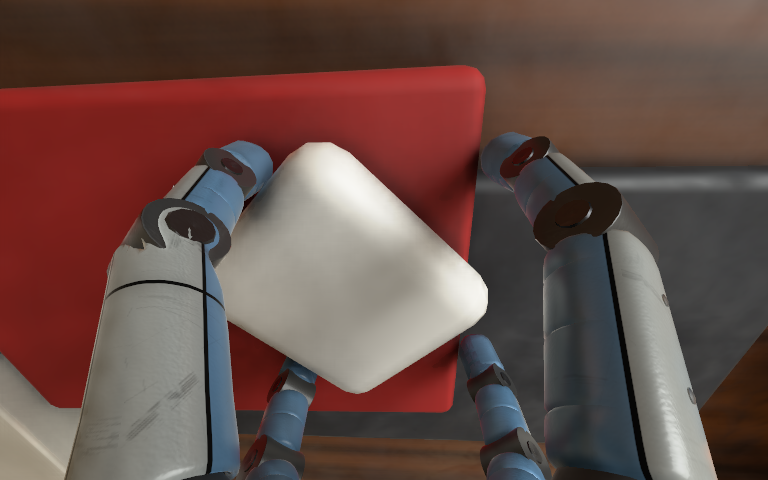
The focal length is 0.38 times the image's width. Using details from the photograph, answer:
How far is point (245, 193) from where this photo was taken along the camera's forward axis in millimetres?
94

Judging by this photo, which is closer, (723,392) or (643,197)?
(643,197)

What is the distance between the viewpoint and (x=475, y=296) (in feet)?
0.392

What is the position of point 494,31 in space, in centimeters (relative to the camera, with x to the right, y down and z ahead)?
(5.0, -9.4, 13.9)

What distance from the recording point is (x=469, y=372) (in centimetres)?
15.2

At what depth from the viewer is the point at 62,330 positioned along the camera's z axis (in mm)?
175

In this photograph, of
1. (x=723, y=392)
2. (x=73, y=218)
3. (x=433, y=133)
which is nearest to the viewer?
(x=433, y=133)

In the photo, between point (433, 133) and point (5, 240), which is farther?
point (5, 240)

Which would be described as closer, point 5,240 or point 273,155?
point 273,155

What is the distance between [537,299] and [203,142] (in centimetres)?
18.9

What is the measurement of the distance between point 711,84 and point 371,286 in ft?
0.609

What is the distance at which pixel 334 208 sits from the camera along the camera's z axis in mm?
99

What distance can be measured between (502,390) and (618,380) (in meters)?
0.105

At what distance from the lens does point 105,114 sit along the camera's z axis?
0.379ft

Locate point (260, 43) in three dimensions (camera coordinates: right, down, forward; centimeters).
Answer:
(-5.8, -9.2, 14.5)

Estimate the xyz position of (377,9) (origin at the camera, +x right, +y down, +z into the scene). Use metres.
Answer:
(-0.003, -0.102, 0.137)

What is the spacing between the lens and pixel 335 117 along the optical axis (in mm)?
113

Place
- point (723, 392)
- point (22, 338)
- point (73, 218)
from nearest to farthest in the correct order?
1. point (73, 218)
2. point (22, 338)
3. point (723, 392)

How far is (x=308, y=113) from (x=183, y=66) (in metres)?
0.089

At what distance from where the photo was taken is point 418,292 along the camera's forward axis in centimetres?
11.3

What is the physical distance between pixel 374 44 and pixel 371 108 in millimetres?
54

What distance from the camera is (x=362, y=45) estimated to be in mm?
144

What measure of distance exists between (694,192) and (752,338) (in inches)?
4.93
